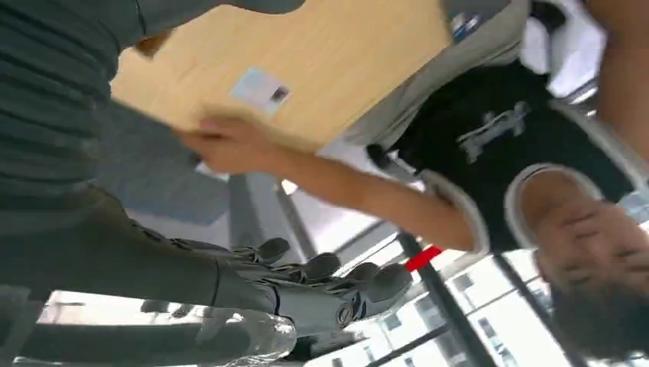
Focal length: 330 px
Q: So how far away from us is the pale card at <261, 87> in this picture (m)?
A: 0.464 metres from the camera.
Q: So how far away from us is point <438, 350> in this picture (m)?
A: 3.426 metres from the camera.
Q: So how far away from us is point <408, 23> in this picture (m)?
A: 0.483 metres from the camera.
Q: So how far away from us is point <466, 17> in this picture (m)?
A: 0.506 metres from the camera.
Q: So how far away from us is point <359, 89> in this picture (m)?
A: 0.554 metres from the camera.
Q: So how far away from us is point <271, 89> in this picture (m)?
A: 0.474 metres from the camera.
